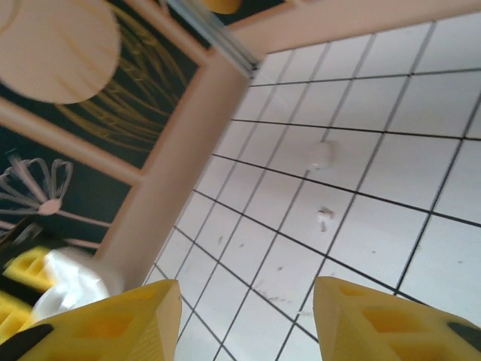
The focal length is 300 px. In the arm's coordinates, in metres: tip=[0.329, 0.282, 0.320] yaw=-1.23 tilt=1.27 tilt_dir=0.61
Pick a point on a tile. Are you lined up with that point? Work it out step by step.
Tile: pixel (408, 169)
Where the gripper would land if lowered straight down: below the image
Error right in the image ~ 0.037 m
Error up in the image ~ 0.228 m
Image right, in the arm's axes = (cos(yaw), sin(yaw)) = (cos(-1.23), sin(-1.23)) = (0.334, -0.942)
Image up, in the arm's axes = (-sin(yaw), cos(yaw)) = (0.942, 0.334)
Move = error right * image right + error up * image up = 0.037 * (0.334, -0.942) + 0.228 * (0.942, 0.334) = (0.227, 0.041) m
New position = tip + move = (0.329, 0.282) + (0.227, 0.041) = (0.556, 0.323) m
Length of the move = sqrt(0.227**2 + 0.041**2) = 0.231 m
Lined up (within 0.02 m)? 0.231 >= 0.02, so no
